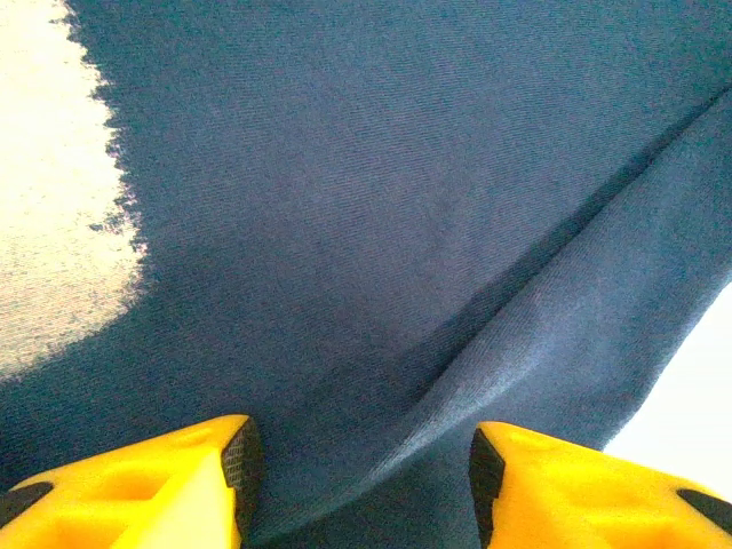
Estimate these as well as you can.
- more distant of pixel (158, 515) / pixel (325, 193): pixel (325, 193)
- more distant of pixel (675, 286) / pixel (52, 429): pixel (675, 286)
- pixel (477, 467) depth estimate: 9.0cm
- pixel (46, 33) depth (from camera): 8.6cm
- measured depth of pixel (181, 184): 9.3cm
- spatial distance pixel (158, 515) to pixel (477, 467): 6.0cm
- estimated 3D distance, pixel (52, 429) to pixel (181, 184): 5.3cm
